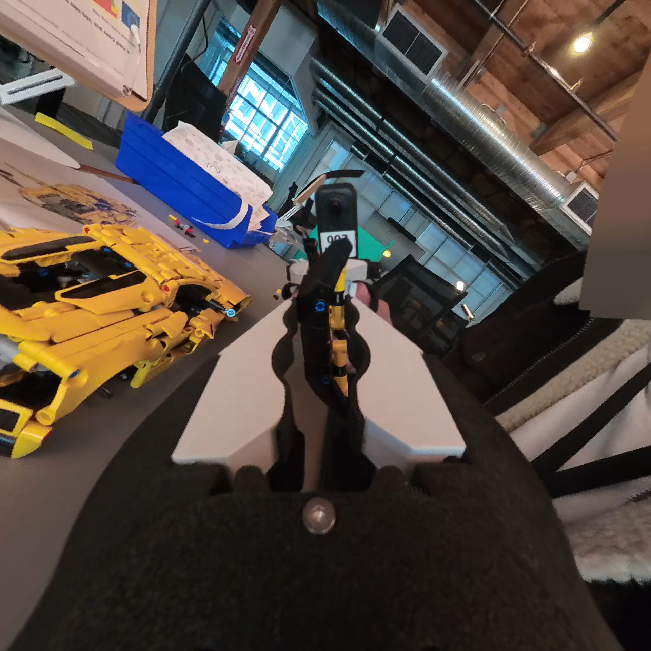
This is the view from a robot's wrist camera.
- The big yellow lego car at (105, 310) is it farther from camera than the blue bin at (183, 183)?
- no
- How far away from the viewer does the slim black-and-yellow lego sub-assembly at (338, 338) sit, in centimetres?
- 15.0 centimetres
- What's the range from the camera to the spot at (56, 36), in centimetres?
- 29.6 centimetres
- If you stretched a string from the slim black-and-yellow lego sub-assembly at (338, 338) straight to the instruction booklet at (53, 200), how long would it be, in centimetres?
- 35.5 centimetres
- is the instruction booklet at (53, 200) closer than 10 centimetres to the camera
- no
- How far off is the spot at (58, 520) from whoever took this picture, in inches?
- 4.6 inches
